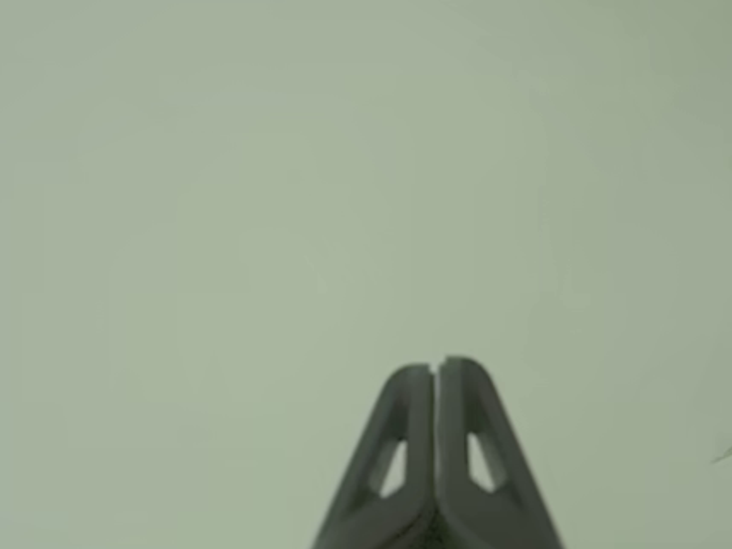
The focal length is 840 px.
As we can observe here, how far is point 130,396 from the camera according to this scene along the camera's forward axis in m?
0.63

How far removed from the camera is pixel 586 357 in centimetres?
65.3

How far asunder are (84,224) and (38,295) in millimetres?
65

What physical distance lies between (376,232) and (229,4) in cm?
17.2

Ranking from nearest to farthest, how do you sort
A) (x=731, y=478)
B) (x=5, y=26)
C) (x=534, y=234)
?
(x=5, y=26) < (x=534, y=234) < (x=731, y=478)

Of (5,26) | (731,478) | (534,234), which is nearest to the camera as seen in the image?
(5,26)

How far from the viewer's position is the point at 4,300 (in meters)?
0.58

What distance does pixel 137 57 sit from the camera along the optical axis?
516 millimetres

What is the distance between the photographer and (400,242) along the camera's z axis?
0.59 m

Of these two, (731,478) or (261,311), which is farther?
(731,478)

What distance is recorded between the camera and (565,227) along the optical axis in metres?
0.60

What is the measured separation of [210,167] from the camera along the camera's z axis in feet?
1.82

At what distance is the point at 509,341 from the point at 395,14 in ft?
0.84

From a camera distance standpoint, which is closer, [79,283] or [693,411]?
[79,283]

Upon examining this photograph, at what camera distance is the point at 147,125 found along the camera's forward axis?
0.54 meters

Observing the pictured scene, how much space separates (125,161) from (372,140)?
0.511 ft

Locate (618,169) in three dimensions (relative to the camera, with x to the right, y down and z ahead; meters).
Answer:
(0.172, -0.070, 0.578)

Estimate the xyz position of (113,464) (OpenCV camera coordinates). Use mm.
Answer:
(-197, 150, 662)

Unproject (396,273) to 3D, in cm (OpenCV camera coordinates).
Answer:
(2.3, 0.0, 60.4)

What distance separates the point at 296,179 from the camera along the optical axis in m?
0.56

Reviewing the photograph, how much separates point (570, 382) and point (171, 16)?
1.289ft

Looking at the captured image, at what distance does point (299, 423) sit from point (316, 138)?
0.763 ft

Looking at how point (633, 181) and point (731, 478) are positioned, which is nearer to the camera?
point (633, 181)
